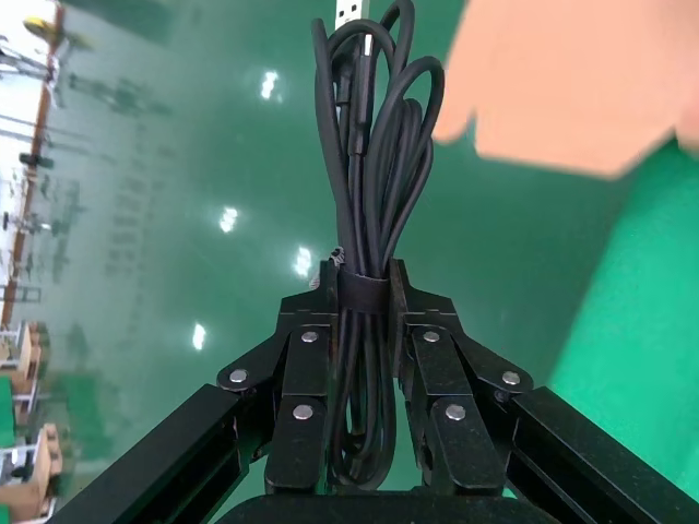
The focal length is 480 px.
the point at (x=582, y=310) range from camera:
41.5 centimetres
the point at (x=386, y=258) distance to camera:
15.9 centimetres
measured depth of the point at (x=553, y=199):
44.5 centimetres
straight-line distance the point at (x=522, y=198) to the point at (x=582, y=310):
12.2 centimetres
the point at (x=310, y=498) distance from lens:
7.0 centimetres
